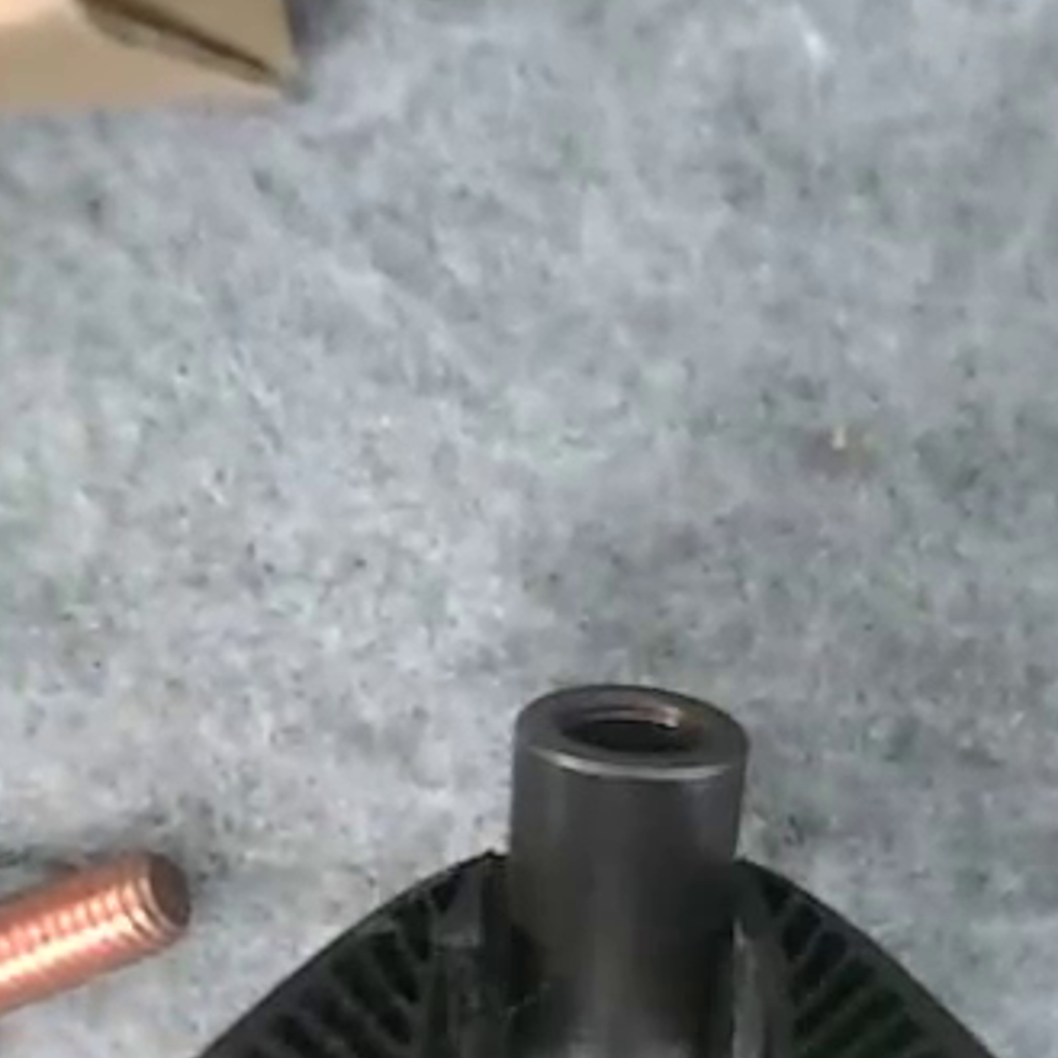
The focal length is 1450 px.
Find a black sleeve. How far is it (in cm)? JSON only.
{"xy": [628, 815], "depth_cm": 10.5}
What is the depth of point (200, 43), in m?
0.10
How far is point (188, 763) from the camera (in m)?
0.14
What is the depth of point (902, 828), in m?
0.13
